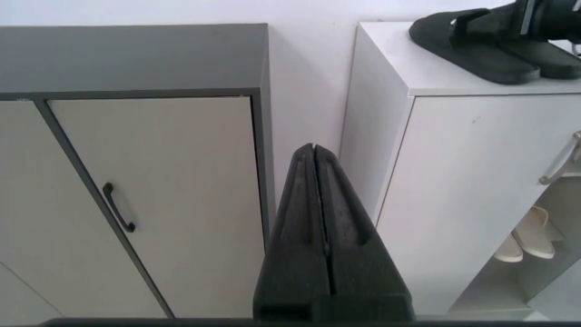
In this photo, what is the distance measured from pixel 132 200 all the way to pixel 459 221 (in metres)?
0.527

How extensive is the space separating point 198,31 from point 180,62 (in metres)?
0.127

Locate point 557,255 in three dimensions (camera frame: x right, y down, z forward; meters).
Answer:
(0.600, 0.198, 0.661)

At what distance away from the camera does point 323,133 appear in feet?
2.235

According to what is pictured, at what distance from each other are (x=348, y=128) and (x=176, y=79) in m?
0.373

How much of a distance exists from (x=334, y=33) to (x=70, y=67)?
41.2cm

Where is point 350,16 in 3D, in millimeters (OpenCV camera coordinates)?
(107, -265, 521)

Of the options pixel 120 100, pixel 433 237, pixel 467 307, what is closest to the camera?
pixel 120 100

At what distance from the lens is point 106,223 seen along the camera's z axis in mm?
467

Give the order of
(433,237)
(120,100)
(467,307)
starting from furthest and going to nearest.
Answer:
(467,307) > (433,237) > (120,100)

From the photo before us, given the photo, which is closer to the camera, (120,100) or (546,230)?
(120,100)

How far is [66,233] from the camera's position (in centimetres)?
47.8

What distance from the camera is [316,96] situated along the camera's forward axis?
2.027 ft

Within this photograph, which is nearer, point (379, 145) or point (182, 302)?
point (379, 145)

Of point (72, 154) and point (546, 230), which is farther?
point (546, 230)

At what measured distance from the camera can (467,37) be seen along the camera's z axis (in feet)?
1.340

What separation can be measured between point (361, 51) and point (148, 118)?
1.185ft

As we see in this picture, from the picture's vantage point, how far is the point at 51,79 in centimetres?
35.0

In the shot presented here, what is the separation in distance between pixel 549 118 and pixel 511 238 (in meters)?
0.373

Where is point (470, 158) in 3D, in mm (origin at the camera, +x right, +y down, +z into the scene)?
(251, -12, 411)

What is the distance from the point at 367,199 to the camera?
0.513 m

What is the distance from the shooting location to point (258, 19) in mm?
518

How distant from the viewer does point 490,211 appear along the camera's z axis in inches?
19.23
